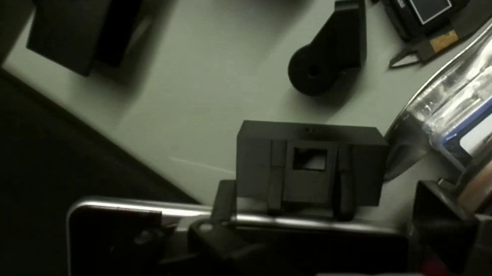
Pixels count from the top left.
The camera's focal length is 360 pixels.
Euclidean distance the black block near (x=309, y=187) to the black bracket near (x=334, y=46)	6 centimetres
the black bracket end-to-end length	5 centimetres
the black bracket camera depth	16 centimetres
